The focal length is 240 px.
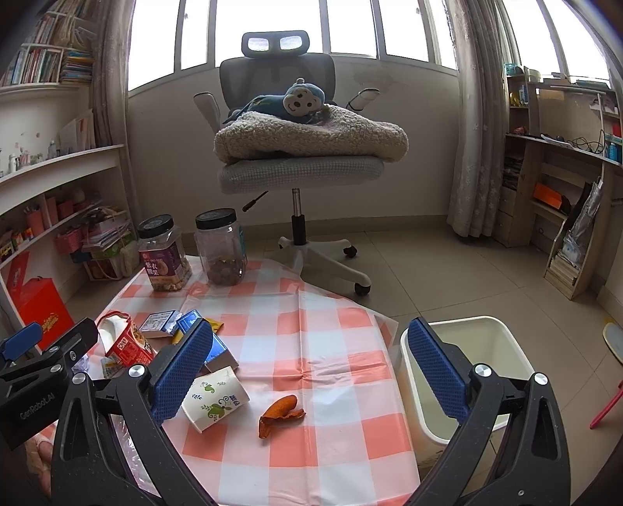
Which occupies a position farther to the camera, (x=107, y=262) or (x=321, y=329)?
(x=107, y=262)

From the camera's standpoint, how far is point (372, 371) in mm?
309

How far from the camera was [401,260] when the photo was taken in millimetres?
1121

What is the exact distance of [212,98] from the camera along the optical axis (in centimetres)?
58.5

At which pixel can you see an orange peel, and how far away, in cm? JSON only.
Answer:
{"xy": [280, 413], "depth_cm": 24.1}

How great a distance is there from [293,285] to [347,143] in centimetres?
38.6

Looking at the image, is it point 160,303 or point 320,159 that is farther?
point 320,159

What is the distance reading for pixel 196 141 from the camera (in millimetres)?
1142

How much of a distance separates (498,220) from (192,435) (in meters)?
1.74

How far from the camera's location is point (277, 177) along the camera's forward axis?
1.812ft

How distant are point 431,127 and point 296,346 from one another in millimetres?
1467

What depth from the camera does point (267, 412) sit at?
0.784 ft

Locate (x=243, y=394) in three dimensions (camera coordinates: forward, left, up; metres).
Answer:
(0.248, 0.082, -0.171)

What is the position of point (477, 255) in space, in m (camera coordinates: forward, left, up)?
(1.109, -0.925, -0.007)

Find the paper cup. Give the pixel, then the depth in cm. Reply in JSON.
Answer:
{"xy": [214, 397], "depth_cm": 22.9}

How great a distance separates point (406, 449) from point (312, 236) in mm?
1308

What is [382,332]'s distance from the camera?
0.45m

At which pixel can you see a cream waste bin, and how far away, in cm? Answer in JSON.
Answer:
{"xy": [496, 347], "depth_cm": 33.6}

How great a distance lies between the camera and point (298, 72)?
87.6 cm

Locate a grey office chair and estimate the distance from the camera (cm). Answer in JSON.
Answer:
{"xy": [300, 167], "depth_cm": 56.2}

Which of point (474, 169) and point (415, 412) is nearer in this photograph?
point (415, 412)
